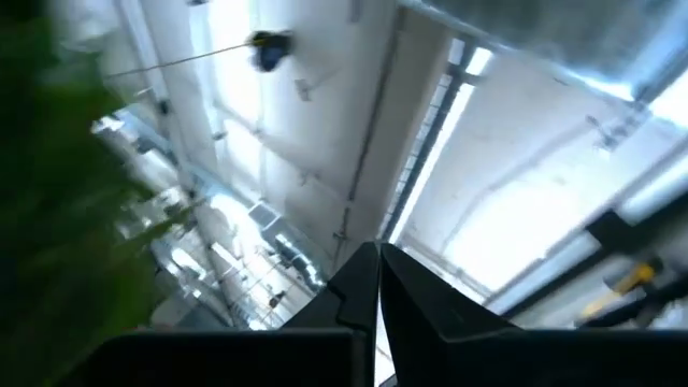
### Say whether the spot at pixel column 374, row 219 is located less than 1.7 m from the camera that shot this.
nope

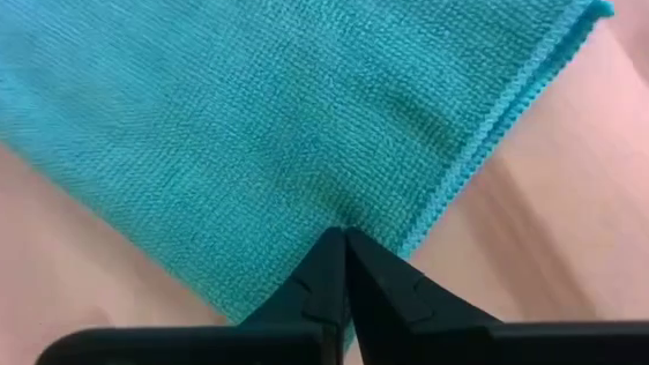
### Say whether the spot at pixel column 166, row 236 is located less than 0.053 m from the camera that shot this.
nope

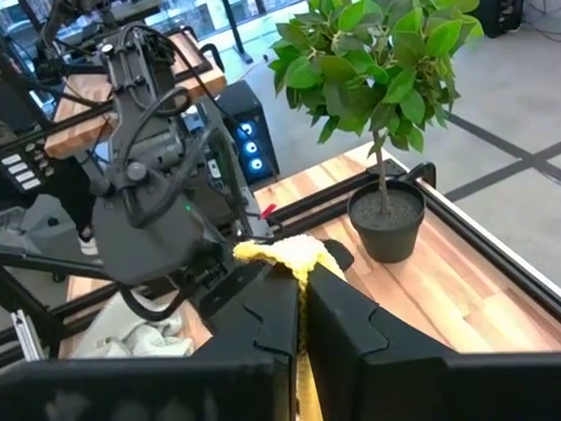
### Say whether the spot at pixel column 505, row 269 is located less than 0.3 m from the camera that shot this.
nope

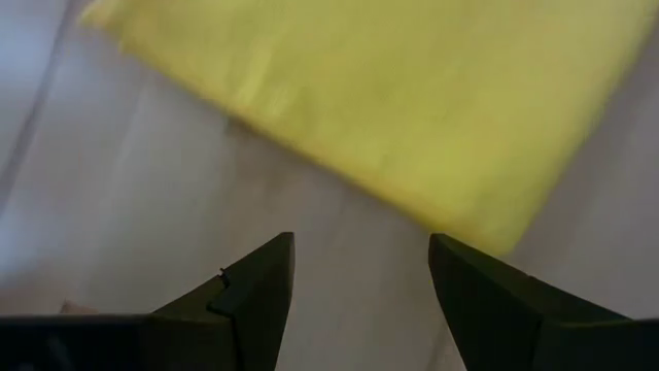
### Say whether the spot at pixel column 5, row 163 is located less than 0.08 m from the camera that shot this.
nope

